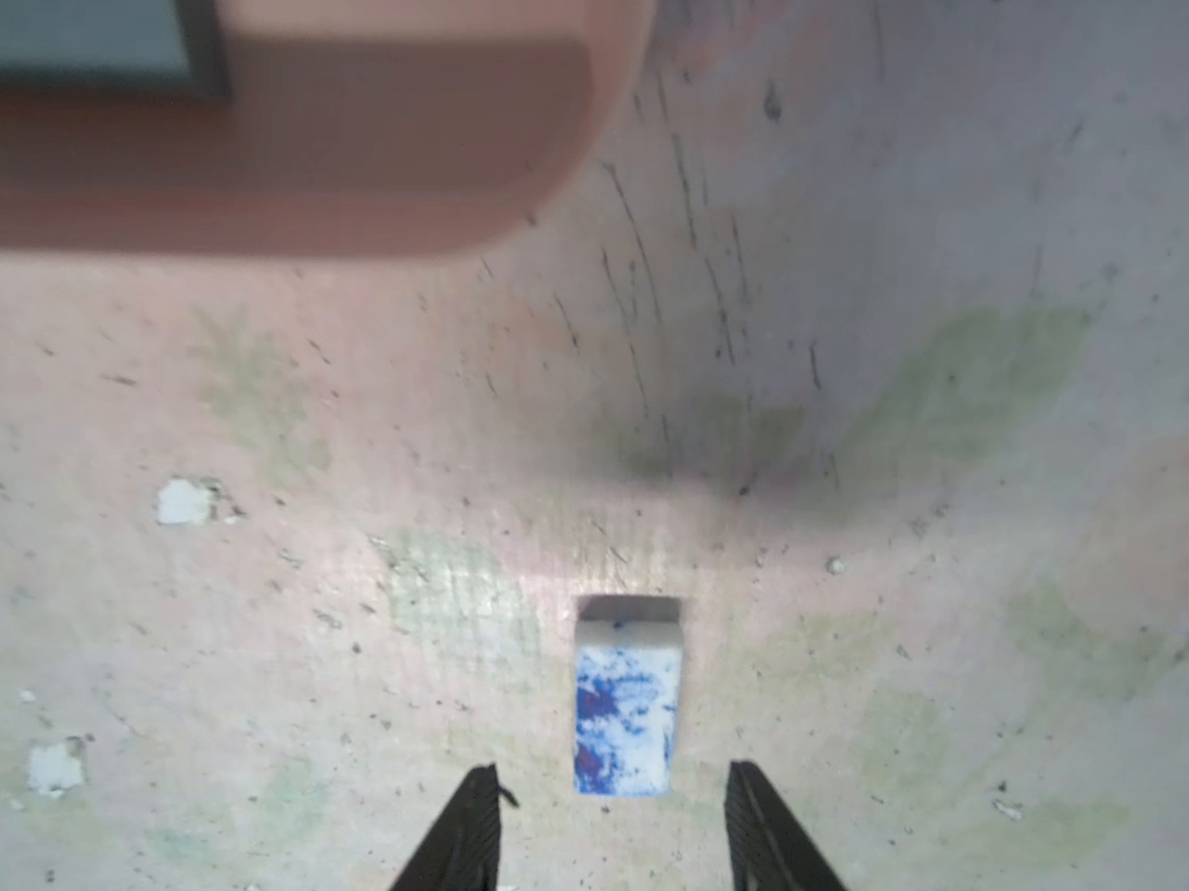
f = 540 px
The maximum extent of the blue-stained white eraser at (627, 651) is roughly 5 cm.
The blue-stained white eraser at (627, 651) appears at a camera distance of 12 cm.
